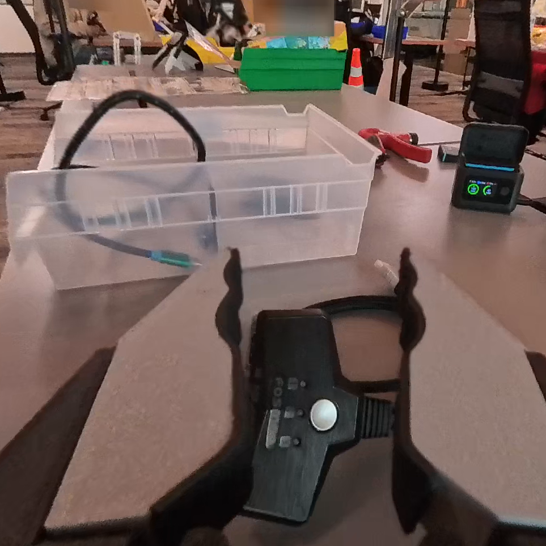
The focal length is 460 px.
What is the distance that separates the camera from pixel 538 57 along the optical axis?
2337 mm

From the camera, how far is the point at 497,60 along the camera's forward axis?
2437 mm

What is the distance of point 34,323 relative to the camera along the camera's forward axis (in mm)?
359

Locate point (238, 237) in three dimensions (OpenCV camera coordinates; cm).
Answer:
(-2.6, -3.0, 40.5)

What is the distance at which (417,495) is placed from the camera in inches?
2.68

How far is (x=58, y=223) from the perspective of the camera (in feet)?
1.190

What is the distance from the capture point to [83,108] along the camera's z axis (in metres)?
0.561

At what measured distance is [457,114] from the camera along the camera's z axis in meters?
4.763

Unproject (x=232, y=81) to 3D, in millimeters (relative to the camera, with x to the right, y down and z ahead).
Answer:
(-105, -559, 1393)

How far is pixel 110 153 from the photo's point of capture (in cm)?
55.2

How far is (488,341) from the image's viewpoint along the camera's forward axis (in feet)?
0.296
